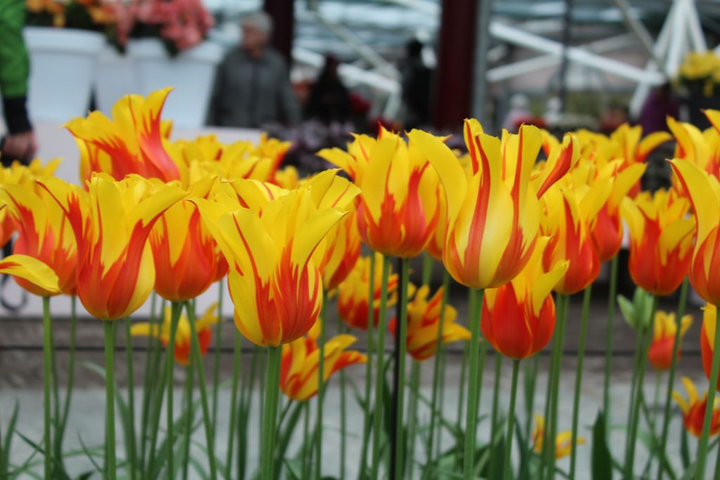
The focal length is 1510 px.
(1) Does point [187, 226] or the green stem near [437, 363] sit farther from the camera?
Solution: the green stem near [437, 363]
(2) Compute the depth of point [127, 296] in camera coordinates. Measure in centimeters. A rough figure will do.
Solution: roughly 70 cm
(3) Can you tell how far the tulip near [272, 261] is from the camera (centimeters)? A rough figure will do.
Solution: roughly 66 cm
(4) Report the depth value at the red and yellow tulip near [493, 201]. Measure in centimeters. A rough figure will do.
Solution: roughly 69 cm
